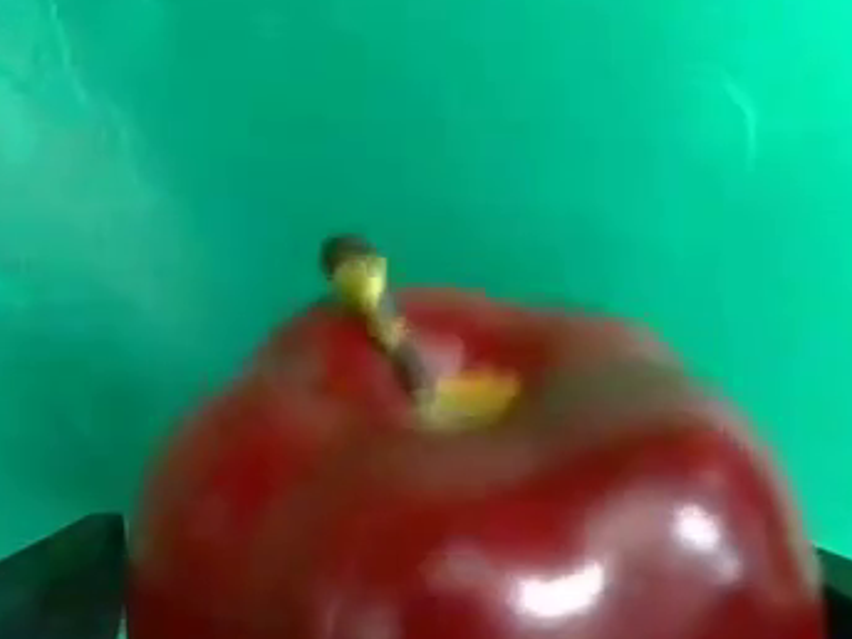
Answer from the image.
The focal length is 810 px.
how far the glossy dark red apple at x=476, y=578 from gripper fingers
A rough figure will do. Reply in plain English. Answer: Measured from the fingertips, the glossy dark red apple at x=476, y=578 is 4 centimetres away.
